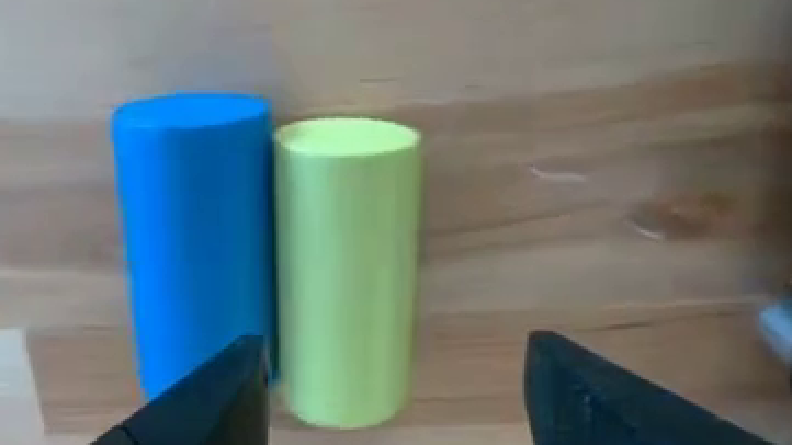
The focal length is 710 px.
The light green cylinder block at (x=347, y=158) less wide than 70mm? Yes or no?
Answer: yes
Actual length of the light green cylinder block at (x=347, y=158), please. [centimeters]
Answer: 6.4cm
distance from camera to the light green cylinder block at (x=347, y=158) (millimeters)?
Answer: 130mm
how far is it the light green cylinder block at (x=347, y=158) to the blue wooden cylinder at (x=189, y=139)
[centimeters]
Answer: 2.9cm
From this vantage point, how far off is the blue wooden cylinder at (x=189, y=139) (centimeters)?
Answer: 12.9cm
